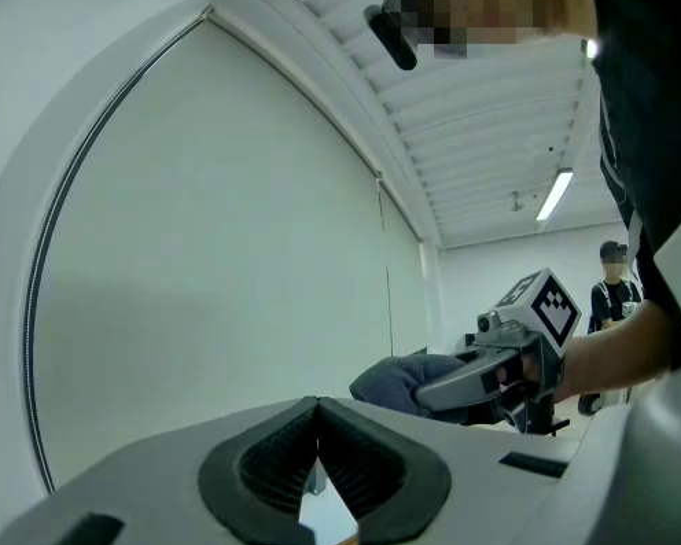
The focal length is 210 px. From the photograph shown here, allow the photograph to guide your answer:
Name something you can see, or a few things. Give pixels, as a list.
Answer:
- cloth (405,378)

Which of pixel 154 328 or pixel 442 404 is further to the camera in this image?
pixel 154 328

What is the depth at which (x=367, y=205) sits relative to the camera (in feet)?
5.257

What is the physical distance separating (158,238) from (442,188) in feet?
10.128

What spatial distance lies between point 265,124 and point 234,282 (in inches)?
29.06

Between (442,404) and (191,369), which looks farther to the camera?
(191,369)

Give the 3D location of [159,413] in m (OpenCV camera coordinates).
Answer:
(-0.393, 0.307, 0.289)

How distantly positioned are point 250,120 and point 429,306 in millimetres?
3086

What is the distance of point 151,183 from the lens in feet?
1.252

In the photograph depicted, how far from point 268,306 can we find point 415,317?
2.017 meters

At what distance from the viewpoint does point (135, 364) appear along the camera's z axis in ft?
0.924

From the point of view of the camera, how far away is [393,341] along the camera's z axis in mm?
1547

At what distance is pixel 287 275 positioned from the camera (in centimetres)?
73.6

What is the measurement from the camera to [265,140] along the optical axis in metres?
0.777

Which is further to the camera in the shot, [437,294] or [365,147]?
[437,294]

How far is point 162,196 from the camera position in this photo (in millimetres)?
405

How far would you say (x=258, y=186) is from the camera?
70.0cm

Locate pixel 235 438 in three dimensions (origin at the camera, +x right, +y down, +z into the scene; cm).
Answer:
(-3.7, 5.9, 5.4)
